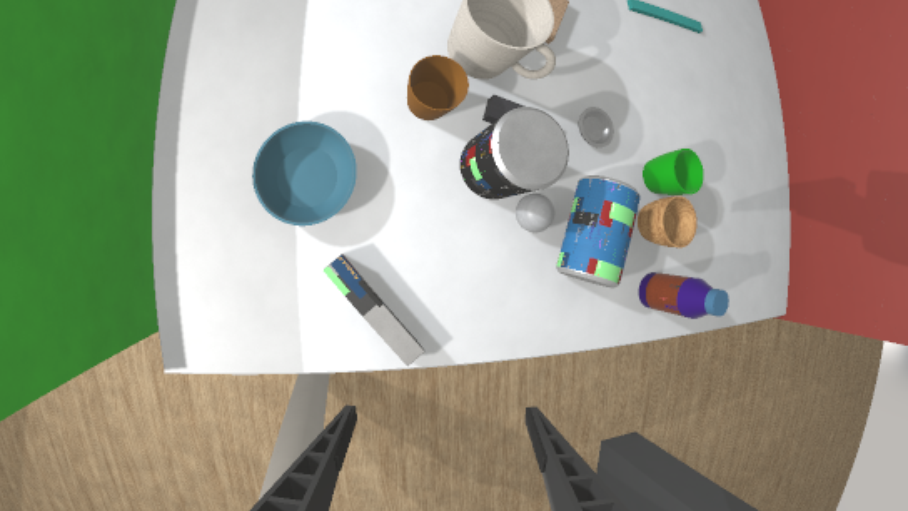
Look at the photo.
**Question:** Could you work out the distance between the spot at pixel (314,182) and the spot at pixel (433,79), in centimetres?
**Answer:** Roughly 17 centimeters.

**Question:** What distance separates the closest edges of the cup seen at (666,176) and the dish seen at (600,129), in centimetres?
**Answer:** Roughly 6 centimeters.

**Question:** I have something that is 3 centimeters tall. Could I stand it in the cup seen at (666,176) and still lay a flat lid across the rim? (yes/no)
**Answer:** Yes.

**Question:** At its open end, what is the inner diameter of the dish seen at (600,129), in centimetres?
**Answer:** Roughly 4 centimeters.

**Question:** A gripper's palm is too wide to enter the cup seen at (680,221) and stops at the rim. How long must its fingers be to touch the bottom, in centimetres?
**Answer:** Roughly 5 centimeters.

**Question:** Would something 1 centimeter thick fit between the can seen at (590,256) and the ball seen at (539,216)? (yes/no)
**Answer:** Yes.

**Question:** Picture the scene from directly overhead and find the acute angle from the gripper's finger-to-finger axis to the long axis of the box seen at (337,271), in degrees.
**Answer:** Roughly 50 deg.

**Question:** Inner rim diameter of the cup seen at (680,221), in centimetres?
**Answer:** Roughly 6 centimeters.

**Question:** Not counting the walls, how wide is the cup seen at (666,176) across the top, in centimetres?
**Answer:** Roughly 5 centimeters.

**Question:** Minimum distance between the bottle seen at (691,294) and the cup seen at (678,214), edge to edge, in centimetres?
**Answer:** Roughly 3 centimeters.

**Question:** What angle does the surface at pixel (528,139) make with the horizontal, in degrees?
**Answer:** Roughly 0 deg.

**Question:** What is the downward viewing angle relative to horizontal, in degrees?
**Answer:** Roughly 75 deg.

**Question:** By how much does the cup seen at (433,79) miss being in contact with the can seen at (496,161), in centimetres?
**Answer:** Roughly 3 centimeters.

